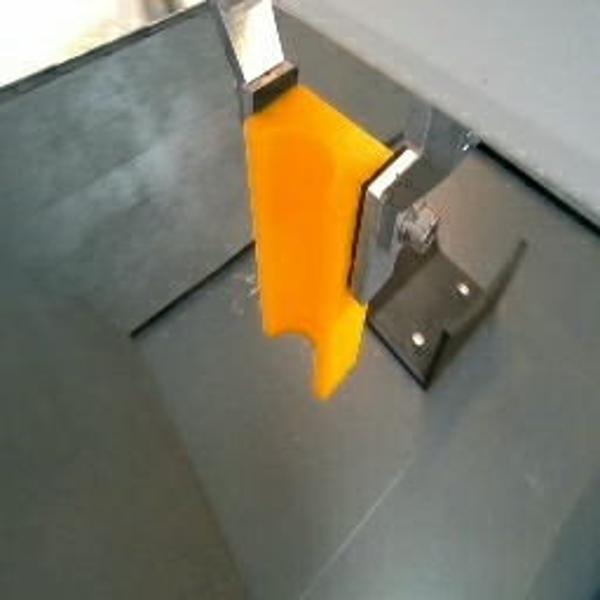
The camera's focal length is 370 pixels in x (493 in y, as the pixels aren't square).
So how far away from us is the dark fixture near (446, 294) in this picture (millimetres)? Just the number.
398
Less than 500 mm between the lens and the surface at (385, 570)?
yes
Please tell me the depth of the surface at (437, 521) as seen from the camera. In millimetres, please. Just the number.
299
